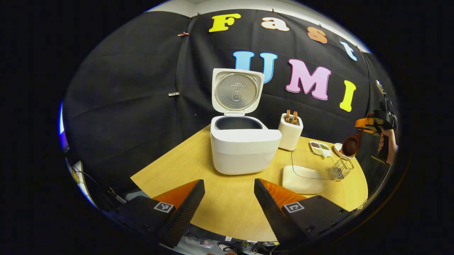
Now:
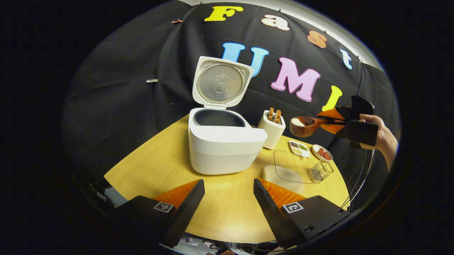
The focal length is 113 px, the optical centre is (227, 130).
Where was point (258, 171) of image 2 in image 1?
[277, 172]
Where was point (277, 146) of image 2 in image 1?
[296, 147]
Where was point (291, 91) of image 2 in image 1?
[306, 92]
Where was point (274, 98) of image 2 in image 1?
[291, 101]
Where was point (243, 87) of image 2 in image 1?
[257, 93]
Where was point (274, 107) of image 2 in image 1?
[291, 109]
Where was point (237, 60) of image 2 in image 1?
[250, 67]
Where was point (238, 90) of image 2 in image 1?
[253, 96]
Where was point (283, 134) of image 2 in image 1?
[303, 134]
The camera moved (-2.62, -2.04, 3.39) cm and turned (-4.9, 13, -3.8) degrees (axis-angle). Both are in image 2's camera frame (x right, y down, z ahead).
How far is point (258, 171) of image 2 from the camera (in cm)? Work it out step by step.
Same point in image 1: (277, 172)
Lens distortion: too large to triangulate
Depth by eye ≈ 41.5 cm
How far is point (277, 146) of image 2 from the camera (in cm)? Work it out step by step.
Same point in image 1: (296, 147)
Lens distortion: too large to triangulate
Depth by eye ≈ 62.5 cm
